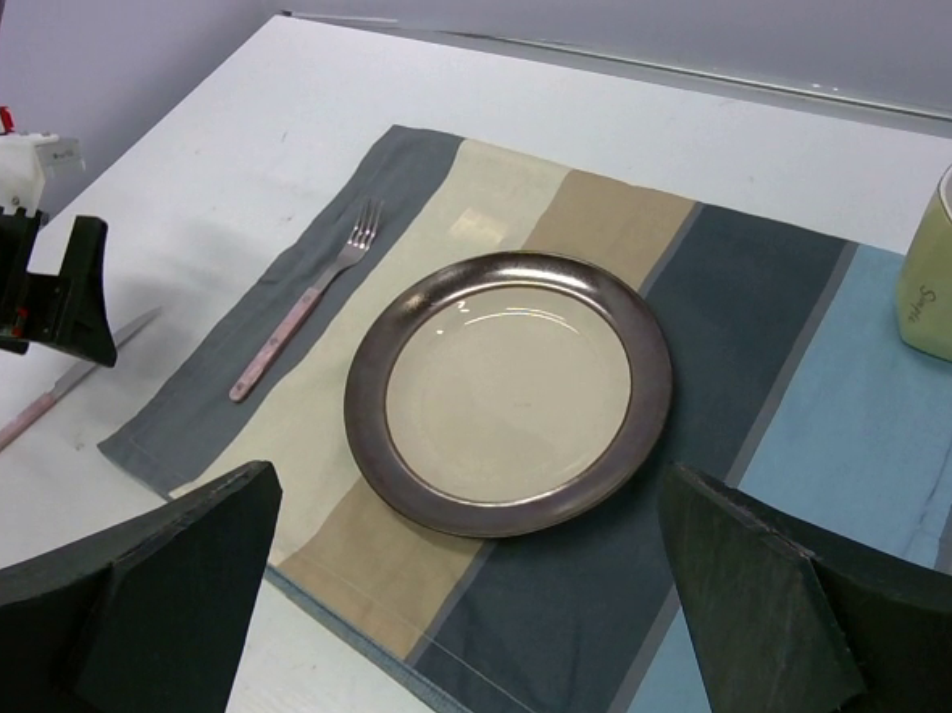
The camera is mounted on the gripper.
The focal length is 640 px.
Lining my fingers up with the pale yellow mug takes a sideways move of 10.5 inches right.
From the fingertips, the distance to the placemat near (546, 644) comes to 9.8 inches.
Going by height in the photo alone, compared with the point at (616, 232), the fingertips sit lower.
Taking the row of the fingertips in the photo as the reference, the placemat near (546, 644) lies below it.
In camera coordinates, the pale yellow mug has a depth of 13.9 inches.
